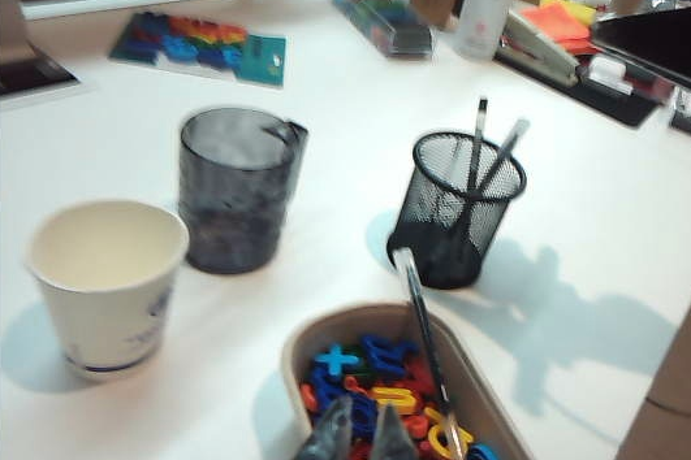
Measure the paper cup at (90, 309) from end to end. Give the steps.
True size ≈ 9.6 cm
Edge pixels: (74, 369), (121, 200)
Size in pixels = √((121 - 74)² + (369 - 200)²) = 175 px
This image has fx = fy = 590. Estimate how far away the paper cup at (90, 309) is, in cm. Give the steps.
Distance from the camera = focal length × true size / size in pixels = 590 × 9.6 / 175 = 32.4 cm
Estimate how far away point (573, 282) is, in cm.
52.0
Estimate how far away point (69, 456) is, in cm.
30.1
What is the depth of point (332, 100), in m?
0.670
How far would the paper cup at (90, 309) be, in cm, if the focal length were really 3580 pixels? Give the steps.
Distance from the camera = focal length × true size / size in pixels = 3580 × 9.6 / 175 = 196.4 cm
